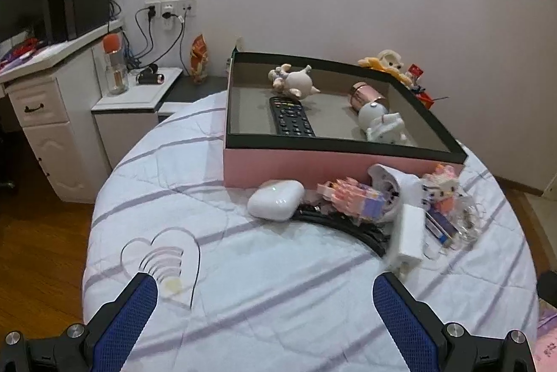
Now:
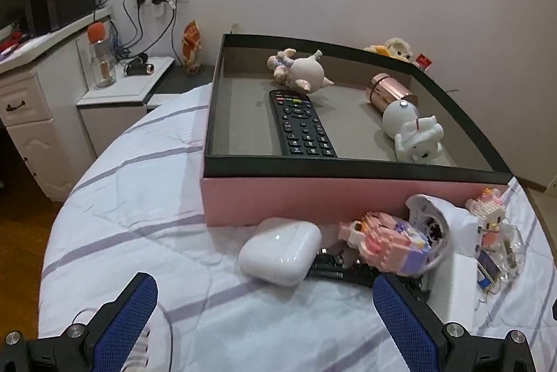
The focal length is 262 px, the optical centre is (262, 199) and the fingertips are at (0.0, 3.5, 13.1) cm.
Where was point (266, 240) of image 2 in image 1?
[266, 191]
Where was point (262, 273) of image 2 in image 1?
[263, 213]
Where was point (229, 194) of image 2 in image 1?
[242, 161]
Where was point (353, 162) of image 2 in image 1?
[328, 140]
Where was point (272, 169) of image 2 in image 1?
[271, 143]
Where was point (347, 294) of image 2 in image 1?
[325, 232]
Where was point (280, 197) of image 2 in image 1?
[277, 165]
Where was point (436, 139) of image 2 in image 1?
[397, 130]
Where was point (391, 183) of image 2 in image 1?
[357, 157]
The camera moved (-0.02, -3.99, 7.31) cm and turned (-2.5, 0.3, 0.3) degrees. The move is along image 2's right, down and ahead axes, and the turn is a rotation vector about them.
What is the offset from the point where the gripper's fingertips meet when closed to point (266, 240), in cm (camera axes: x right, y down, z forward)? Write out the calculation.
Same point in image 1: (266, 191)
Lens distortion: small
With the camera's turn undone = (266, 191) rotated by (2.5, -0.3, -0.3) degrees = (265, 180)
Disparity in y = 180 - 240 = -60 px
Pixels from centre = 180 - 199 = -19 px
Depth = (focal length · move down - pixels from centre · move ahead) / disparity = (262 · (-3.99) - (-19) · 7.31) / (-60) = (-1045.38 - (-138.89)) / (-60) = -906.49 / (-60) = 15.1 cm
Right of the camera = (x - centre x) · depth / focal length = (266 - 262) · 15.1 / 262 = 0.2 cm
Down from the camera = (y - centre y) · depth / focal length = (240 - 199) · 15.1 / 262 = 2.4 cm
From the fingertips = (right, down, depth) - fingertips = (0.2, 2.4, 15.1) - (0.0, 3.5, 13.1) = (0.2, -1.1, 2.0) cm
Is that point where the fingertips would close? no
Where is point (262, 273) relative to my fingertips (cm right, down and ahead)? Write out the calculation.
Same point in image 1: (263, 213)
Lens distortion: small
With the camera's turn undone = (263, 213) rotated by (2.5, -0.3, -0.3) degrees = (262, 202)
Disparity in y = 202 - 273 = -71 px
Pixels from centre = 202 - 199 = 3 px
Depth = (focal length · move down - pixels from centre · move ahead) / disparity = (262 · (-3.99) - 3 · 7.31) / (-71) = (-1045.38 - 21.93) / (-71) = -1067.31 / (-71) = 15.0 cm
Right of the camera = (x - centre x) · depth / focal length = (262 - 262) · 15.0 / 262 = 0.0 cm
Down from the camera = (y - centre y) · depth / focal length = (273 - 199) · 15.0 / 262 = 4.2 cm
From the fingertips = (right, down, depth) - fingertips = (0.0, 4.2, 15.0) - (0.0, 3.5, 13.1) = (0.0, 0.7, 1.9) cm
Is that point where the fingertips would close? no
